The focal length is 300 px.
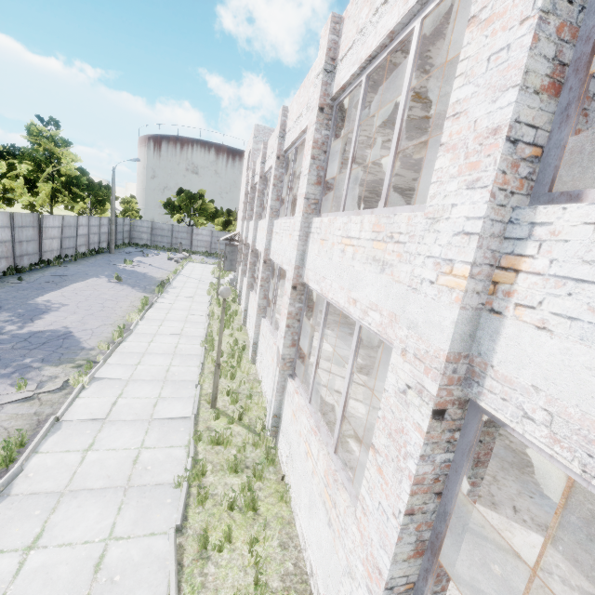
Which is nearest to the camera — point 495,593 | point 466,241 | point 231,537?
point 466,241

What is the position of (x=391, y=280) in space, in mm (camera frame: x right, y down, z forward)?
(992, -181, 3129)

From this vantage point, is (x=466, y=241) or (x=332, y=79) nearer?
(x=466, y=241)

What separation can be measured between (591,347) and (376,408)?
6365 millimetres

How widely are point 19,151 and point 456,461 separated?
44329 mm

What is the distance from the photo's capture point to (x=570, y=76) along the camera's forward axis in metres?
1.75

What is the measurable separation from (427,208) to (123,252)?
3925cm

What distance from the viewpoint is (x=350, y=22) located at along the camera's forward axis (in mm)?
4945

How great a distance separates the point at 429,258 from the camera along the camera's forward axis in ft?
7.60

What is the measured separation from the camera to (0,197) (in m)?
22.0

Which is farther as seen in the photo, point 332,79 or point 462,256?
point 332,79

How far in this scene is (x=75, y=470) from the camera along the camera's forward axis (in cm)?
573

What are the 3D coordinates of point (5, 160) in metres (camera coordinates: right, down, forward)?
(-29.28, -13.73, 29.80)

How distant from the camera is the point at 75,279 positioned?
775 inches

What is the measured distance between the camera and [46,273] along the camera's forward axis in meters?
20.0

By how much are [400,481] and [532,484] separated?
5077mm

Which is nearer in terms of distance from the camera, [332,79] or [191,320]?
[332,79]

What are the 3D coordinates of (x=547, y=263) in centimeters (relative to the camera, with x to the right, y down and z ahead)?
(141, -19, 167)

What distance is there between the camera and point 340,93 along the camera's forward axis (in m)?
5.36

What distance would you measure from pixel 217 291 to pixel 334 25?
1683 cm

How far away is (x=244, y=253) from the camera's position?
19203mm

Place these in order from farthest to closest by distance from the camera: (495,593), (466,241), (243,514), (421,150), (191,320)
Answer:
(191,320), (421,150), (243,514), (495,593), (466,241)

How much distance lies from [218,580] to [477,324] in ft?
16.8
